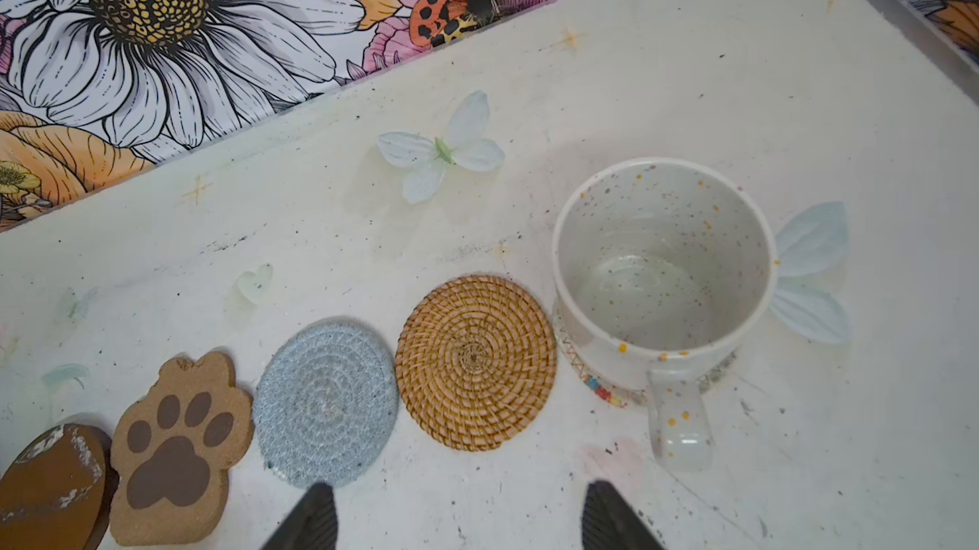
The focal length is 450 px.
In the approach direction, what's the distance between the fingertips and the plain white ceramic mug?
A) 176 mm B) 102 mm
A) 176 mm
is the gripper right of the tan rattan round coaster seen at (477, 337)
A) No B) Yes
A) No
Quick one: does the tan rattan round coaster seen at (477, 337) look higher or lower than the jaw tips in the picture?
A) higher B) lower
A) higher
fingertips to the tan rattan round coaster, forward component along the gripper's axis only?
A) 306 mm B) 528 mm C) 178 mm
C) 178 mm
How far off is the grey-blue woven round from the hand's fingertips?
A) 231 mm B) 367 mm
A) 231 mm
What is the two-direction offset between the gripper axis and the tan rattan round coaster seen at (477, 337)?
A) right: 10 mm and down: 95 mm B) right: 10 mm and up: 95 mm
A) right: 10 mm and down: 95 mm
